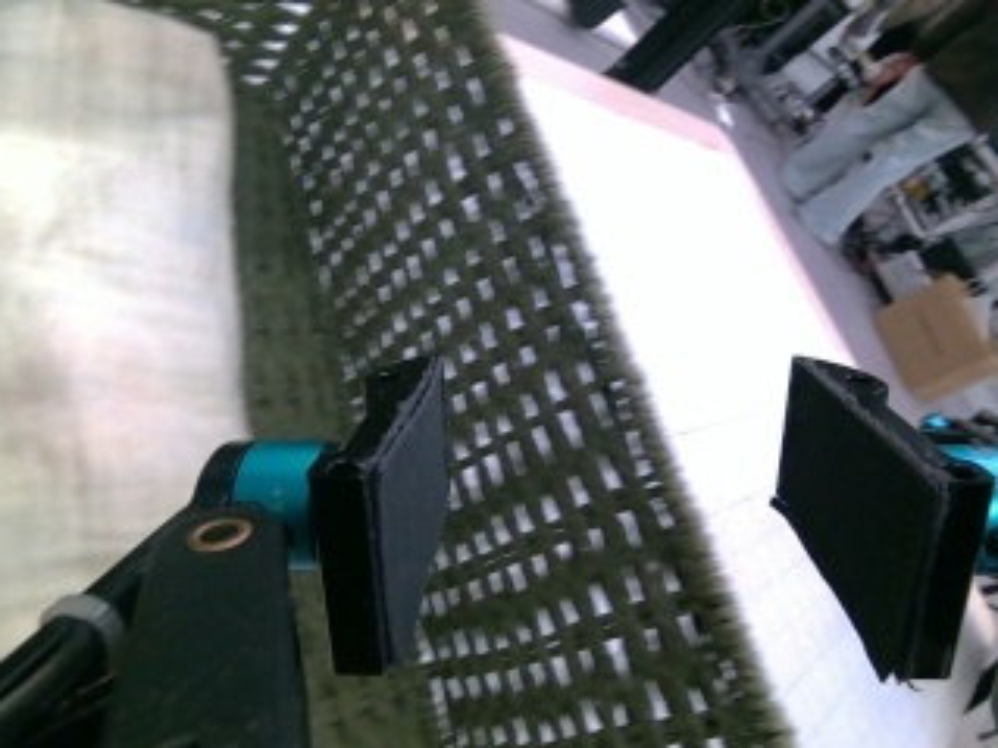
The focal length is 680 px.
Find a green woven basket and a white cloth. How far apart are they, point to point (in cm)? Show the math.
Green woven basket: pixel (411, 245), depth ~ 21.3 cm
White cloth: pixel (911, 126), depth ~ 266.3 cm
Gap across the image ~ 174.5 cm
Depth gap = 266.3 - 21.3 = 245.0 cm
Distance = sqrt(gap across the image**2 + depth gap**2) = sqrt(174.5**2 + 245.0**2) = 300.8 cm
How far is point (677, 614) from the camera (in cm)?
14.9
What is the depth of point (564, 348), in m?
0.171
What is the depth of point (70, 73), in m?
0.184
